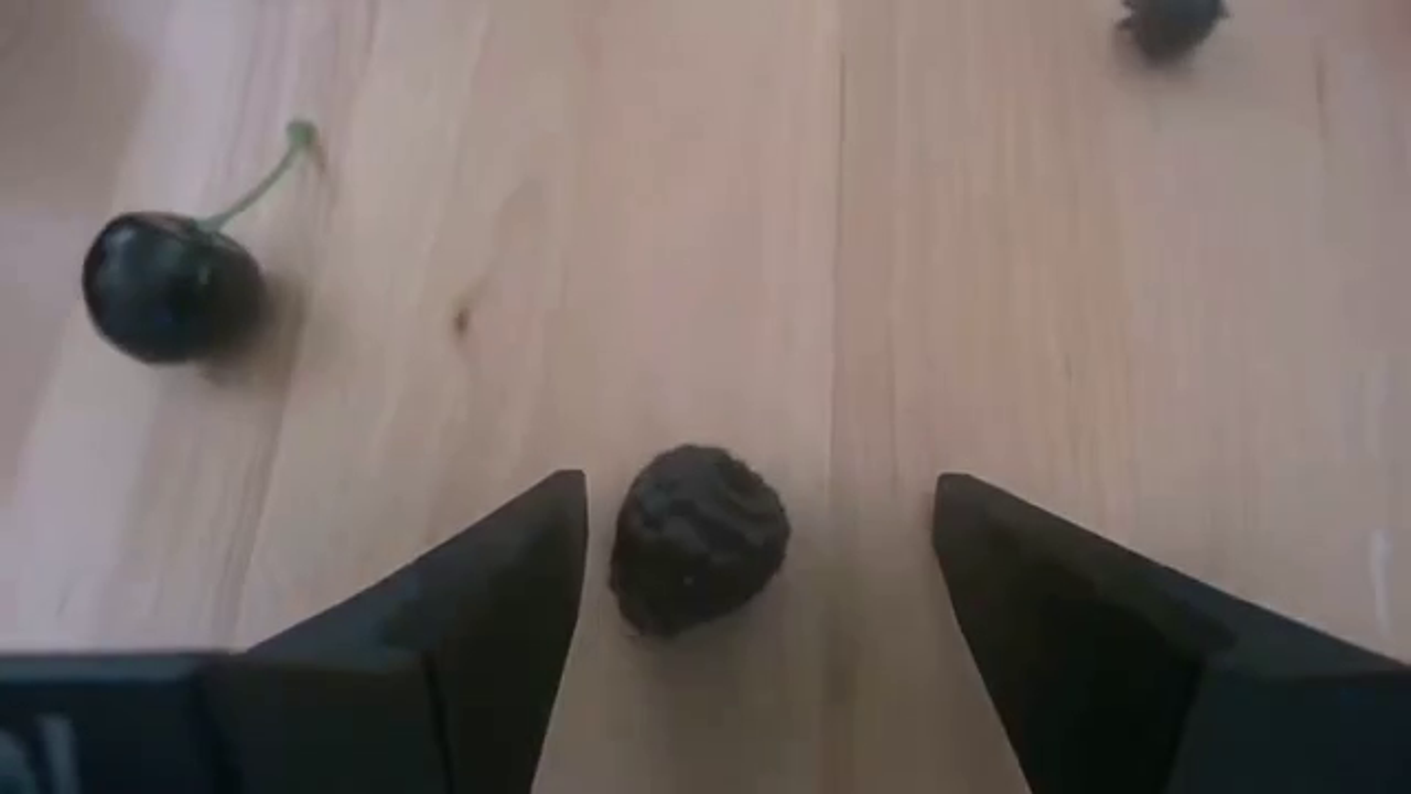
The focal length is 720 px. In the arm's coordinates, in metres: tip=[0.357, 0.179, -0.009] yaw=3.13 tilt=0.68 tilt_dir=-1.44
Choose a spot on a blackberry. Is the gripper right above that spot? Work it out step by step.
Blackberry: pixel (697, 537)
Where the gripper would land: (773, 515)
Offset right in the picture ≈ -0.010 m
Offset up in the picture ≈ -0.004 m
Picture right, in the arm's axes = (cos(yaw), sin(yaw)) = (cos(3.13), sin(3.13)) = (-1.000, 0.012)
Picture up, in the arm's axes = (-sin(yaw), cos(yaw)) = (-0.012, -1.000)
Move = offset right × picture right + offset up × picture up = -0.010 × (-1.000, 0.012) + (-0.004) × (-0.012, -1.000) = (0.010, 0.004) m
Target = tip + move = (0.357, 0.179) + (0.010, 0.004) = (0.367, 0.183) m
Length of the move = √(0.010² + 0.004²) = 0.011 m
Lined up (within 0.02 m)? 0.011 < 0.02, so yes
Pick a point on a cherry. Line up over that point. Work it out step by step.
Cherry: pixel (168, 283)
Where the gripper would land: (773, 515)
Offset right in the picture ≈ -0.091 m
Offset up in the picture ≈ 0.034 m
Picture right, in the arm's axes = (cos(yaw), sin(yaw)) = (cos(3.13), sin(3.13)) = (-1.000, 0.012)
Picture up, in the arm's axes = (-sin(yaw), cos(yaw)) = (-0.012, -1.000)
Move = offset right × picture right + offset up × picture up = -0.091 × (-1.000, 0.012) + 0.034 × (-0.012, -1.000) = (0.091, -0.035) m
Target = tip + move = (0.357, 0.179) + (0.091, -0.035) = (0.448, 0.144) m
Length of the move = √(0.091² + (-0.035)²) = 0.097 m
Lined up before moving (within 0.02 m)? 0.097 ≥ 0.02, so no
